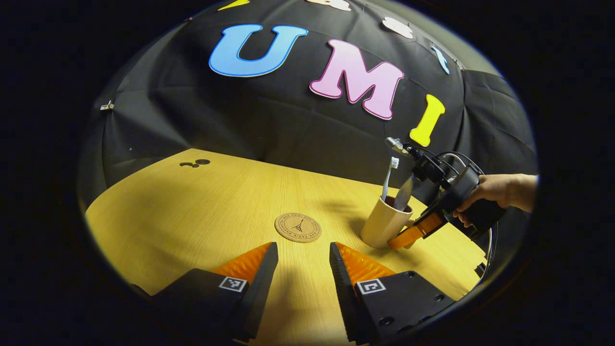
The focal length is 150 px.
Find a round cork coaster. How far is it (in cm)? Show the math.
Pixel: (298, 227)
Endpoints: (274, 222), (321, 233)
Size in pixels = √((321 - 274)² + (233 - 222)²) = 48 px
True size ≈ 9.0 cm
Depth = focal length × true size / size in pixels = 150 × 9.0 / 48 = 28.1 cm
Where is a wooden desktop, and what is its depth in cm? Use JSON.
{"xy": [192, 211], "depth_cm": 21.7}
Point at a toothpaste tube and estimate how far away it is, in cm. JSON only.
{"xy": [404, 192], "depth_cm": 25.0}
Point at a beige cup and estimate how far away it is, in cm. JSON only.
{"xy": [384, 223], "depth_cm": 24.5}
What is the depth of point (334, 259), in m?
0.11
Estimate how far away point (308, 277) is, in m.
0.17
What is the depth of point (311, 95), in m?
0.46
